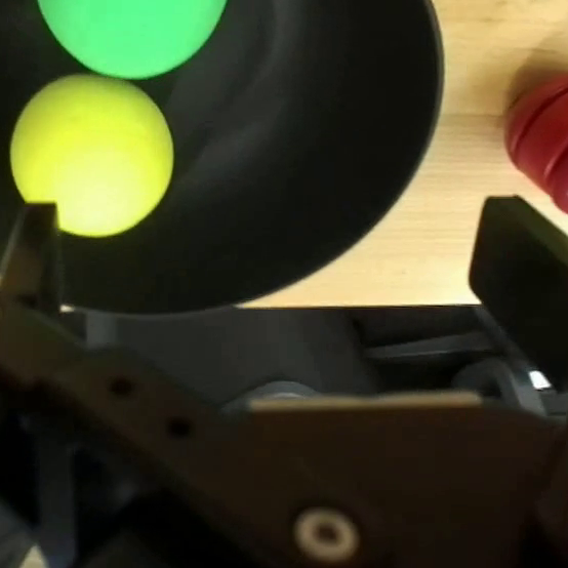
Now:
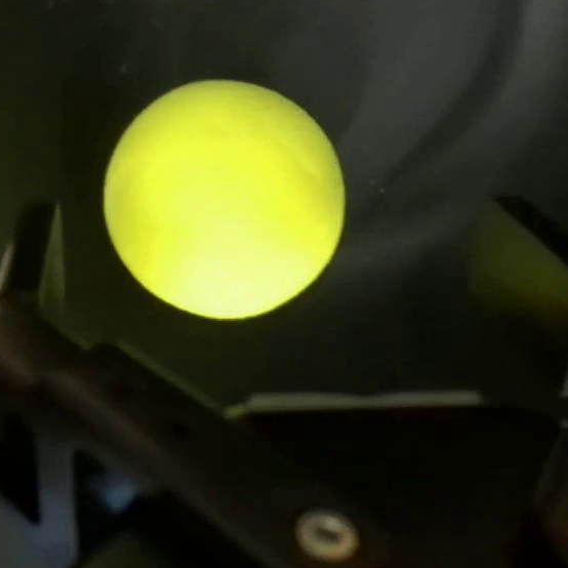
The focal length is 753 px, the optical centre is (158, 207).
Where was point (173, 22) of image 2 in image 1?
[43, 39]
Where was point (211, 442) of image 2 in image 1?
on the gripper
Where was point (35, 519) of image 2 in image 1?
on the gripper
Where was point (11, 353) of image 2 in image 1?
on the gripper
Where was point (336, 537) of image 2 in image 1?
on the gripper
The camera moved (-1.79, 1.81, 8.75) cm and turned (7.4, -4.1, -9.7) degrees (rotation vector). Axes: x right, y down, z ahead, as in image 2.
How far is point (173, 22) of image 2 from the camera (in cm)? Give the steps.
In image 1: (43, 39)
Lens distortion: small
Without the rotation = (43, 39) rotated by (-7.4, 4.1, 9.7) degrees = (120, 127)
Disparity in y = 127 − 22 = 105 px
Pixels from centre = 127 − 207 = -80 px
Depth = (focal length × move down − pixels from centre × move ahead) ÷ disparity = (753 × 1.81 − (-80) × 8.75) ÷ 105 = (1362.93 − (-700)) ÷ 105 = 2062.93 ÷ 105 = 19.6 cm
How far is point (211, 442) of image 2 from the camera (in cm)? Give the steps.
In image 1: it moves with the camera, so can't triangulate
Depth by eye ≈ 7.8 cm
